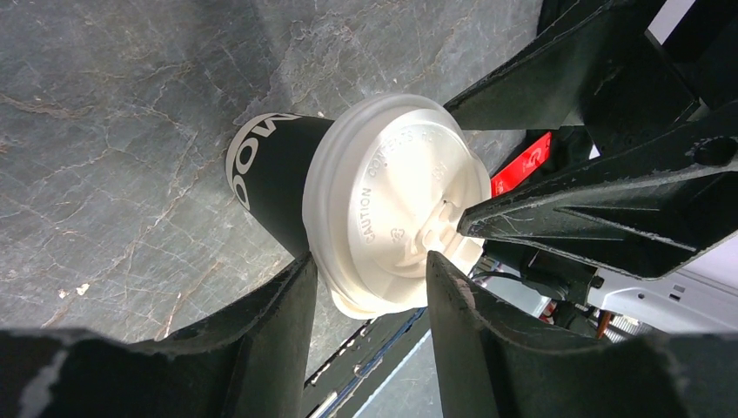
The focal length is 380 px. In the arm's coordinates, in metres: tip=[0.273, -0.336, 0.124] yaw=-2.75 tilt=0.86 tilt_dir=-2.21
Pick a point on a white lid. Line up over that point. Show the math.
White lid: pixel (392, 226)
Going straight down, the gripper lands at: (370, 257)
Error right in the picture ≈ 0.003 m
Error up in the picture ≈ 0.016 m
Picture right, in the arm's axes = (cos(yaw), sin(yaw)) = (cos(-2.75), sin(-2.75)) = (-0.924, -0.382)
Picture up, in the arm's axes = (-sin(yaw), cos(yaw)) = (0.382, -0.924)
Move = error right * picture right + error up * picture up = 0.003 * (-0.924, -0.382) + 0.016 * (0.382, -0.924) = (0.003, -0.016) m
Goal = tip + move = (0.273, -0.336) + (0.003, -0.016) = (0.276, -0.352) m
Length of the move = sqrt(0.003^2 + (-0.016)^2) = 0.016 m
Lined up before moving (within 0.02 m)? 0.016 < 0.02, so yes
